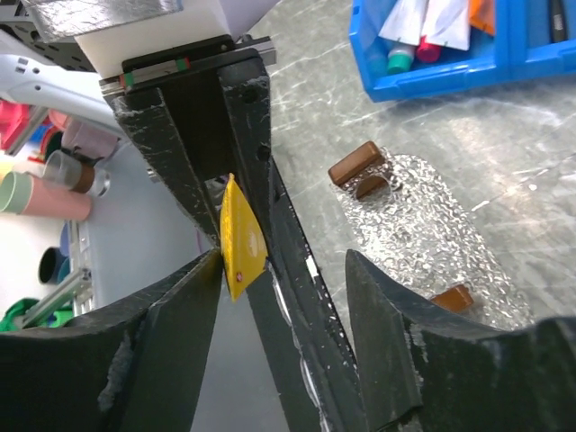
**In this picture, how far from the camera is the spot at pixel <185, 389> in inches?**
4.0

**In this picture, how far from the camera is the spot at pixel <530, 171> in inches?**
14.2

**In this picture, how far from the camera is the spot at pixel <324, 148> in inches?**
20.0

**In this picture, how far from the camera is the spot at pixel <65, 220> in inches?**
34.9

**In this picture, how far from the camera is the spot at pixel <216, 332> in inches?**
21.0

